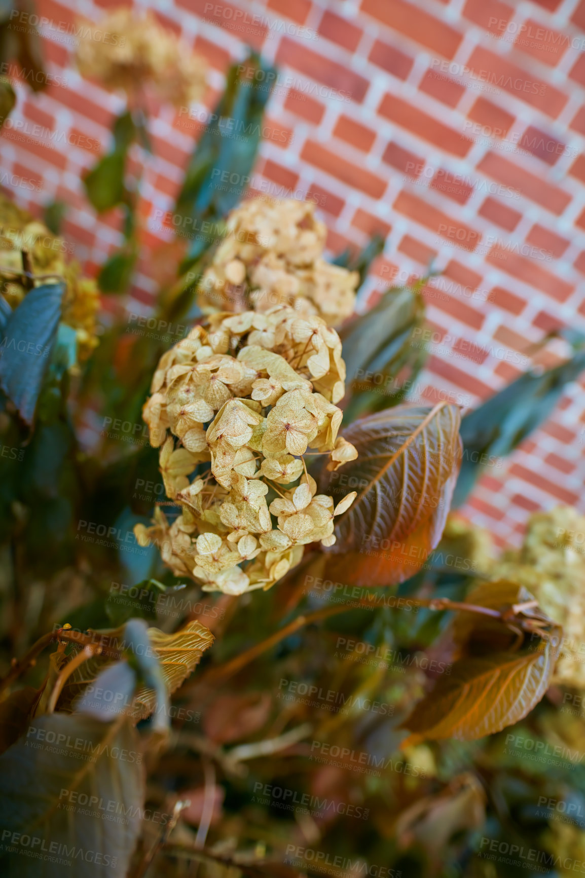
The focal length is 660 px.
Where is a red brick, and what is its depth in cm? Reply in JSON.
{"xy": [516, 81], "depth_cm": 130.4}
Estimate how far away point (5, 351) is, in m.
0.616
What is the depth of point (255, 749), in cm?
103.8
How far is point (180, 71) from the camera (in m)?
1.167
